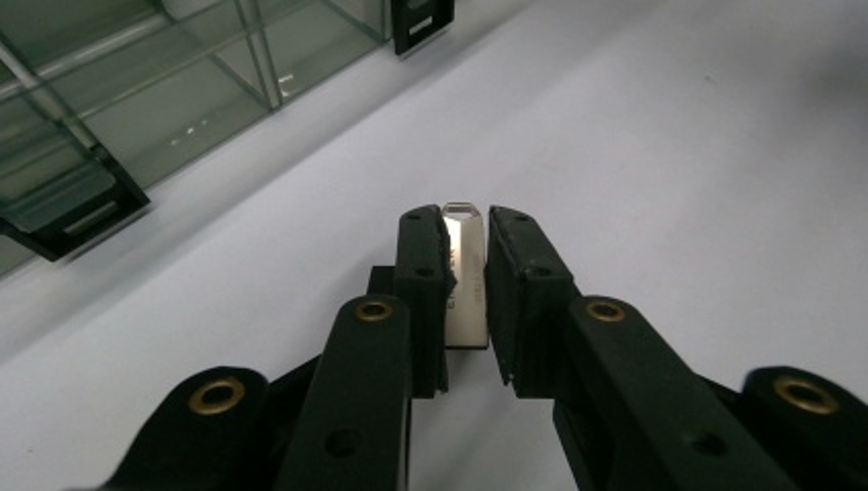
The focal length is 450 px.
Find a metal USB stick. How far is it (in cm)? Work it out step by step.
Pixel: (467, 277)
Edge pixels: (464, 203), (466, 348)
Size in the image = sqrt((466 - 464)**2 + (348 - 203)**2) = 145 px
Actual size ~ 3.5 cm
Distance from the camera = focal length * actual size / size in the image = 450 * 3.5 / 145 = 10.9 cm
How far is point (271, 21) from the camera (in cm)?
11.5
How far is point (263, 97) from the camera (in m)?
0.134
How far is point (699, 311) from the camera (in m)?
0.124
